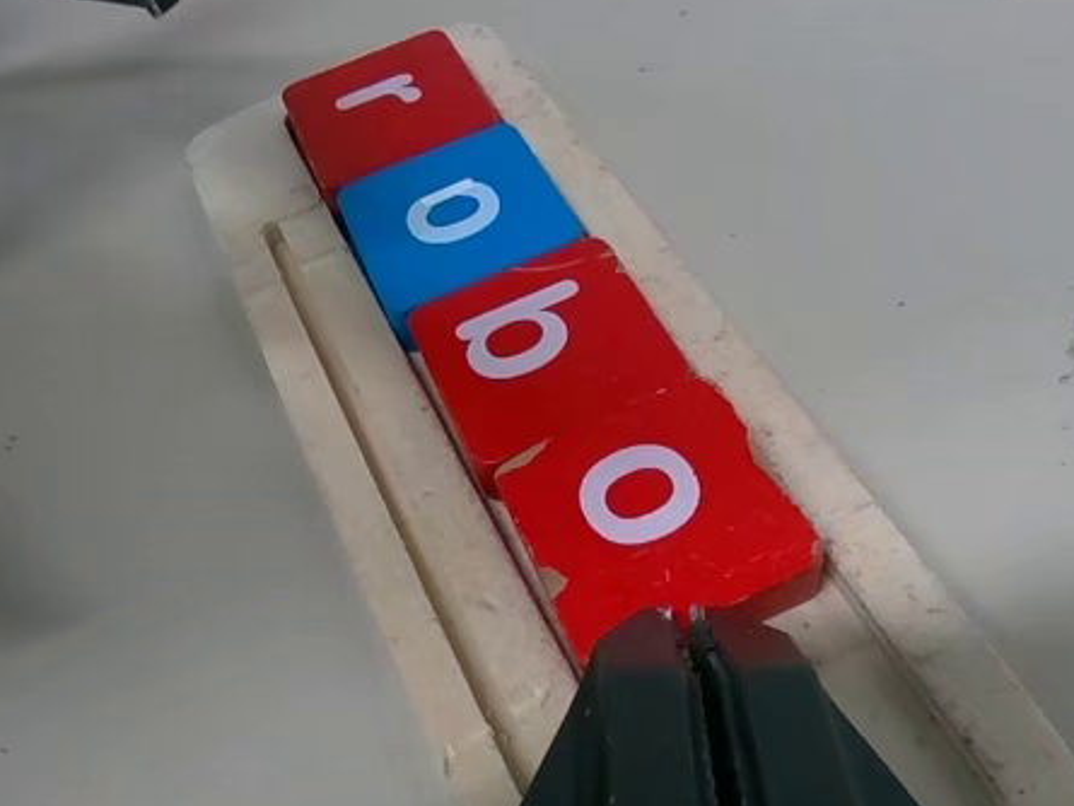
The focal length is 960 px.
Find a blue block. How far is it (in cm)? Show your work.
Pixel: (457, 215)
Endpoints: (367, 273), (538, 164)
Size in the image = sqrt((538 - 367)^2 + (273 - 164)^2) = 203 px
Actual size ≈ 3.0 cm
Distance from the camera = focal length * actual size / size in the image = 960 * 3.0 / 203 = 14.2 cm
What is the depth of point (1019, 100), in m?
0.150
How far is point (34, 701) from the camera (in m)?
0.120
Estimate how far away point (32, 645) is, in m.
0.125
